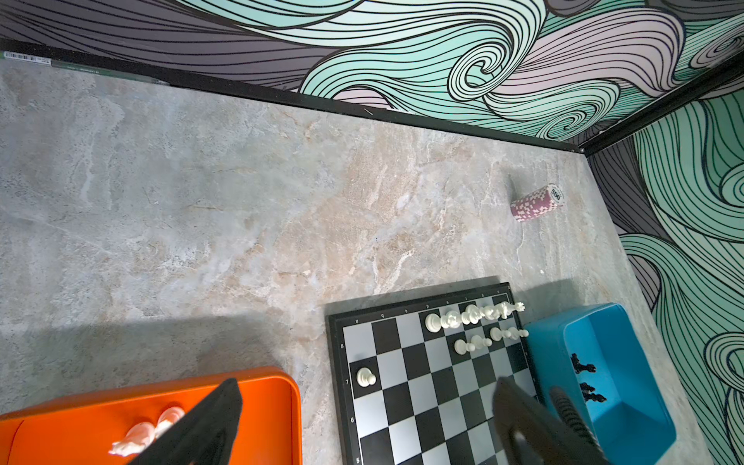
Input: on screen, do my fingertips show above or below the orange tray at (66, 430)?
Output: above
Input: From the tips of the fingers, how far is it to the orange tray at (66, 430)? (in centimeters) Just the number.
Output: 24.9
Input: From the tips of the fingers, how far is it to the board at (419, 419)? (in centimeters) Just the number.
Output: 23.1
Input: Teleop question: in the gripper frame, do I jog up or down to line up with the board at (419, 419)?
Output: down
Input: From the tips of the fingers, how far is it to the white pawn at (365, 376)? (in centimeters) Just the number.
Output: 18.7
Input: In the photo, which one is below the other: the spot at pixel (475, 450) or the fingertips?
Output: the spot at pixel (475, 450)
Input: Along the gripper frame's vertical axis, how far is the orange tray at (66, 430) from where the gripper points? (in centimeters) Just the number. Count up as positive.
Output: -11.2
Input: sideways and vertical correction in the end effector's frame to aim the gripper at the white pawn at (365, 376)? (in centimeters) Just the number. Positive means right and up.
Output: [0.1, -14.6]
